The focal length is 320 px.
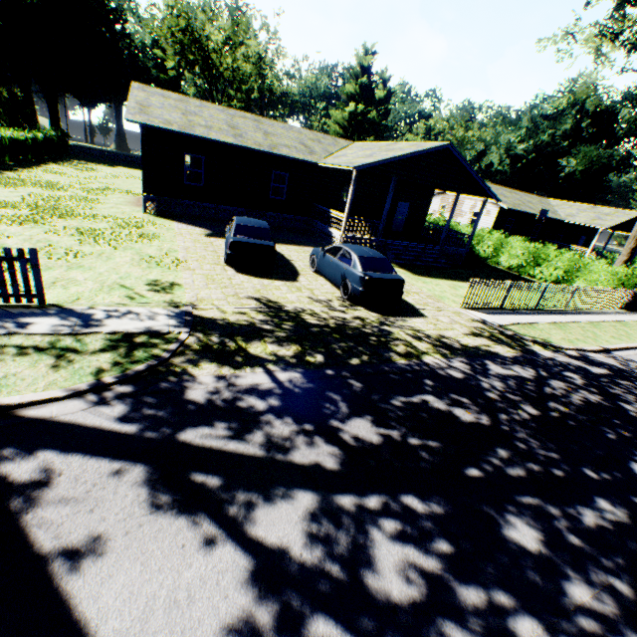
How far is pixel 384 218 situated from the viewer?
1850 centimetres

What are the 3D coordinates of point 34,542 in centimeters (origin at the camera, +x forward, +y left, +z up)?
(313, 279, -220)

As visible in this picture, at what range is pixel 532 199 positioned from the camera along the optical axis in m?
39.3

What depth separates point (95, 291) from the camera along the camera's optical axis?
827 cm

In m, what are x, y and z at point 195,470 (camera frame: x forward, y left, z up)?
(4.15, 1.60, -1.98)

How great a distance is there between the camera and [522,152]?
47.4 m

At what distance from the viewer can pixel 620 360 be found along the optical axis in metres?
11.0

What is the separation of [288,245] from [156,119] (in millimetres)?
8900

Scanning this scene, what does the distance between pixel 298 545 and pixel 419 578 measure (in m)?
1.37

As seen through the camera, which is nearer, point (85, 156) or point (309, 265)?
point (309, 265)

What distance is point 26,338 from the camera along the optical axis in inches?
229

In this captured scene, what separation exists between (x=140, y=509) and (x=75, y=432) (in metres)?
1.61

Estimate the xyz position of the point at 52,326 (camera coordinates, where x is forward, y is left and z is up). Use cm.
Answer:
(630, 526, -17)

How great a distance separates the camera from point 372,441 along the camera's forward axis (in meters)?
5.22

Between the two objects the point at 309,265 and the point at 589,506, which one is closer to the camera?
the point at 589,506

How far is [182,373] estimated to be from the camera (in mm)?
5871

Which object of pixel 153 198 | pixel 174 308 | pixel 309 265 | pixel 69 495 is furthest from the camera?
pixel 153 198

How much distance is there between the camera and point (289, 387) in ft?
20.0

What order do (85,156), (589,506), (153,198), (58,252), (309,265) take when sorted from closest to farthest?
(589,506) < (58,252) < (309,265) < (153,198) < (85,156)

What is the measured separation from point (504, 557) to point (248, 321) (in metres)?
6.57

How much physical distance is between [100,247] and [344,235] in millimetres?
11505

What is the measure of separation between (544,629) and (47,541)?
5111mm

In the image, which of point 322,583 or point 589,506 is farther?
point 589,506
